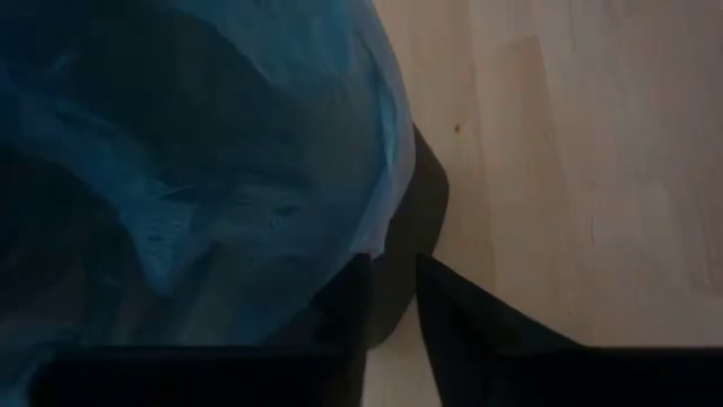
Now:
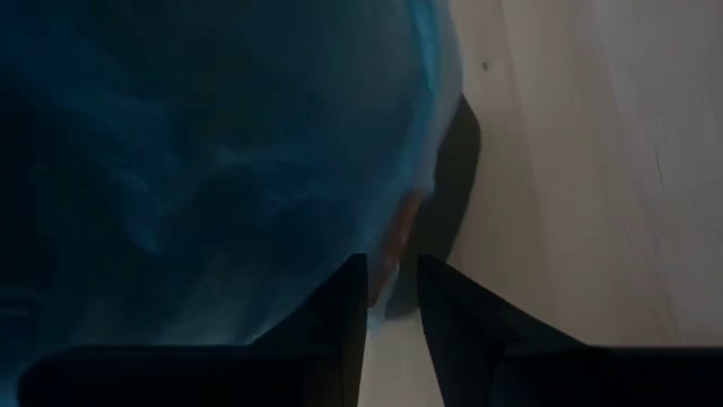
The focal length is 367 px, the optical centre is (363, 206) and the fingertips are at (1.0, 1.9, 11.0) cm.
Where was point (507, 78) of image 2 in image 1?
[475, 138]
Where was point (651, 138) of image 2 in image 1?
[588, 205]
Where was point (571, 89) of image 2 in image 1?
[527, 156]
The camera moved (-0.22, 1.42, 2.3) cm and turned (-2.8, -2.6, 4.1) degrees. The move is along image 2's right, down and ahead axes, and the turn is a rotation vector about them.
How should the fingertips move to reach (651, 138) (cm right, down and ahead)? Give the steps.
In image 1: (588, 205)
Lens distortion: small
With the camera's turn undone = (588, 205) rotated by (2.8, 2.6, -4.1) degrees = (611, 170)
Disparity in x = 611 - 651 = -40 px
Pixels from centre = 611 - 363 = 248 px
Depth = (focal length × move right - pixels from centre × move ahead) / disparity = (367 × (-0.22) - 248 × 2.3) / (-40) = (-80.74 - 570.4) / (-40) = -651.14 / (-40) = 16.3 cm
Right of the camera ≈ 13.0 cm
Down from the camera ≈ -3.1 cm
From the fingertips = (right, down, depth) - fingertips = (13.0, -3.1, 16.3) - (1.0, 1.9, 11.0) = (12.0, -5.0, 5.3) cm
If I closed now, would that point be between the fingertips? no
